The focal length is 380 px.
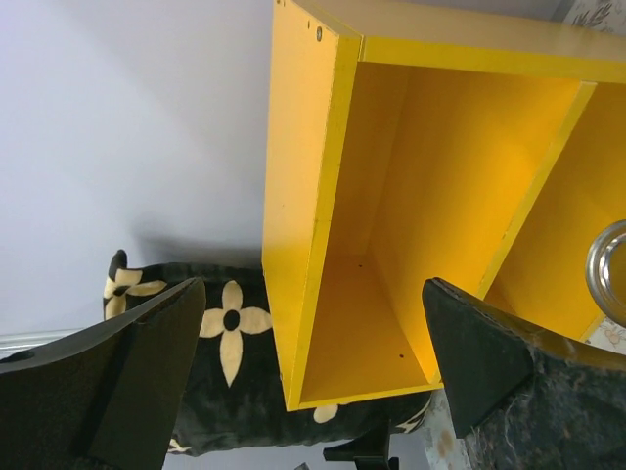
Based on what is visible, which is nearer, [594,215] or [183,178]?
[594,215]

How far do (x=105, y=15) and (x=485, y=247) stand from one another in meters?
0.45

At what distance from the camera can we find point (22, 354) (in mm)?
79

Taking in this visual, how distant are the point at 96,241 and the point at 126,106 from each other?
10.89 inches

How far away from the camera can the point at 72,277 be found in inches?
27.86

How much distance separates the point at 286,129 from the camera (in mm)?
338

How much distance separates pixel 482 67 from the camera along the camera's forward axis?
20.8 centimetres

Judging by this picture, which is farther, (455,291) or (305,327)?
(305,327)

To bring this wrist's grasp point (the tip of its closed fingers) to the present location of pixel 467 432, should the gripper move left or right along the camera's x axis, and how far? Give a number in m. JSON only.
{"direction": "right", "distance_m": 0.044}

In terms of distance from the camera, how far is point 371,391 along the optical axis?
1.328 ft

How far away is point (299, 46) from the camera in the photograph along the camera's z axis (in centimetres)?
26.8

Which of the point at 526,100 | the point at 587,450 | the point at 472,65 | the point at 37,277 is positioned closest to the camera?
the point at 587,450

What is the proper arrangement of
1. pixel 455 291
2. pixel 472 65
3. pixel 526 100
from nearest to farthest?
1. pixel 455 291
2. pixel 472 65
3. pixel 526 100

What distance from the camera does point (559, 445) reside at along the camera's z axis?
0.07m

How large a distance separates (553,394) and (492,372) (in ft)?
0.08

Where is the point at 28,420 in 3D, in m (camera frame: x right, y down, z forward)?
(-0.045, 0.028, 0.060)

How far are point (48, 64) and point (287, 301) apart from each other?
382mm

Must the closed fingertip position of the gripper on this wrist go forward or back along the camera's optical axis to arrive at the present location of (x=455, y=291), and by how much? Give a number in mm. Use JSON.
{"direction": "back", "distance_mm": 23}

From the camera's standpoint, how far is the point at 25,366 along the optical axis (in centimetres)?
6.7

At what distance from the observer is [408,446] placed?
848 mm

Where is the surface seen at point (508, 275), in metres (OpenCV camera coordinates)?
(0.276, 0.052, 0.548)

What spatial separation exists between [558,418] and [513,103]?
27.8 centimetres

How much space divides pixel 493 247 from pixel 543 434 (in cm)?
26.5

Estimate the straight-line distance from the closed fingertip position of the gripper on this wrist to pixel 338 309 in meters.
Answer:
0.35

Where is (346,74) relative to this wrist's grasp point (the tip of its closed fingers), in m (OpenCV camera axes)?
(0.016, -0.103, 0.046)

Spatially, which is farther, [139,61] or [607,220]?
[139,61]

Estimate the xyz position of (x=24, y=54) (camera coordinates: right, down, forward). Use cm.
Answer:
(-32.1, -20.4, 41.7)
